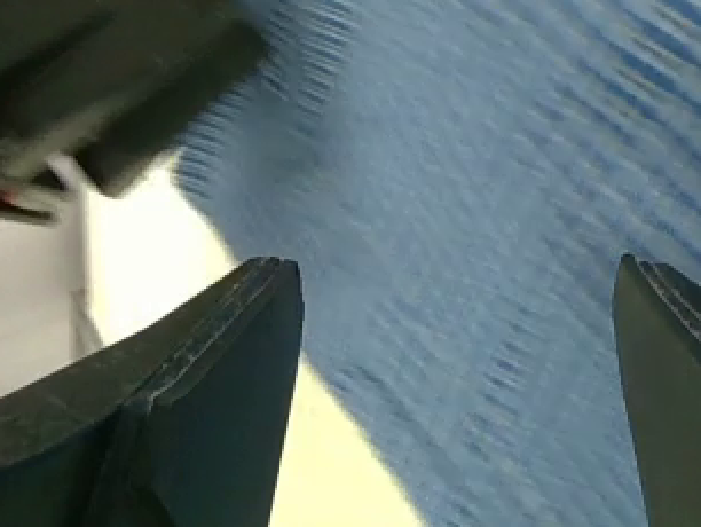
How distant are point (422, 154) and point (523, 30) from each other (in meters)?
0.051

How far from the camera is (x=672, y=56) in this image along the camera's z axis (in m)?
0.158

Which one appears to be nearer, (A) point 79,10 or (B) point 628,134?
(B) point 628,134

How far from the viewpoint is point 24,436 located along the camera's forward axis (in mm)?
80

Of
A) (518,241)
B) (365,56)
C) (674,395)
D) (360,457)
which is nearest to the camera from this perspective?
(674,395)

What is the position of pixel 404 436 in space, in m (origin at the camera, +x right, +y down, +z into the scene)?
(0.016, 0.050, 0.272)

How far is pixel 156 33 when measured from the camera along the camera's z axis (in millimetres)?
272

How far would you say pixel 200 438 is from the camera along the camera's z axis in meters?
0.100

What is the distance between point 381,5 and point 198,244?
0.227 meters

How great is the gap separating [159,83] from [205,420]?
19.5 centimetres

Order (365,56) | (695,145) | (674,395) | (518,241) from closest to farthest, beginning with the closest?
(674,395)
(695,145)
(518,241)
(365,56)

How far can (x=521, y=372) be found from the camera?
216mm

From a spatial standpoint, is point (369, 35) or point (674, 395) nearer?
point (674, 395)

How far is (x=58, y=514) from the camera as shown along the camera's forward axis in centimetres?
6.8

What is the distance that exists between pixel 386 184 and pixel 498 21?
67mm

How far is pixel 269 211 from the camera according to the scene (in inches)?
13.00

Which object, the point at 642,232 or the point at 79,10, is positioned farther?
the point at 79,10

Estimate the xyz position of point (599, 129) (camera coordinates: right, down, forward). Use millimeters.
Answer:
(50, -27, 177)

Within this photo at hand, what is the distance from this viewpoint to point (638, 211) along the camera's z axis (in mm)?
172

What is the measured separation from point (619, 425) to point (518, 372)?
33 millimetres

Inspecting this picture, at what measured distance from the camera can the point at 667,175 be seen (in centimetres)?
16.4

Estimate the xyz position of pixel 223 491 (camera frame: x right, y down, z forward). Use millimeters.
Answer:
(-14, 26, 110)

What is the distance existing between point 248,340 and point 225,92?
0.672 ft
